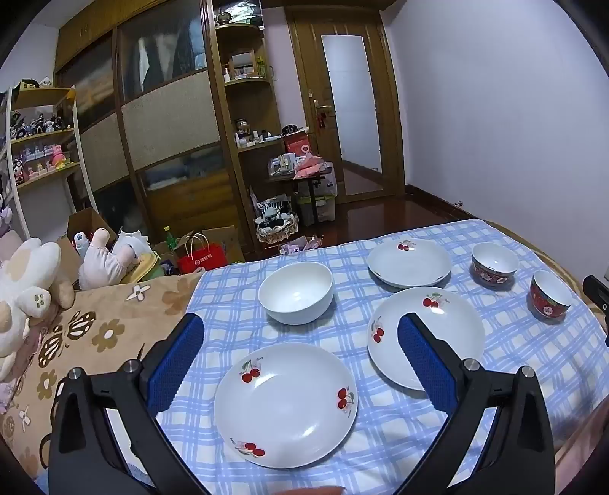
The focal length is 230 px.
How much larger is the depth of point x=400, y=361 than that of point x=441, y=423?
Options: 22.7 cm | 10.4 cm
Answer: 10.4 cm
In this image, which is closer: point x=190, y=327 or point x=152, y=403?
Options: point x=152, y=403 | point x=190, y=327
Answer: point x=152, y=403
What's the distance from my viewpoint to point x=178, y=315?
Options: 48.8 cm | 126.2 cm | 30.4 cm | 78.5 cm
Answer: 48.8 cm
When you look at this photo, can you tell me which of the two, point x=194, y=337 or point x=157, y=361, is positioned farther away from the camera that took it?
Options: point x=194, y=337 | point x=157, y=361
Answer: point x=194, y=337
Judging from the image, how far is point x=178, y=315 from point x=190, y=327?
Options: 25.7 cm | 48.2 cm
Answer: 48.2 cm
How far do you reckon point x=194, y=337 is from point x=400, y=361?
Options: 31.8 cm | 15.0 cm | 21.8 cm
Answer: 31.8 cm
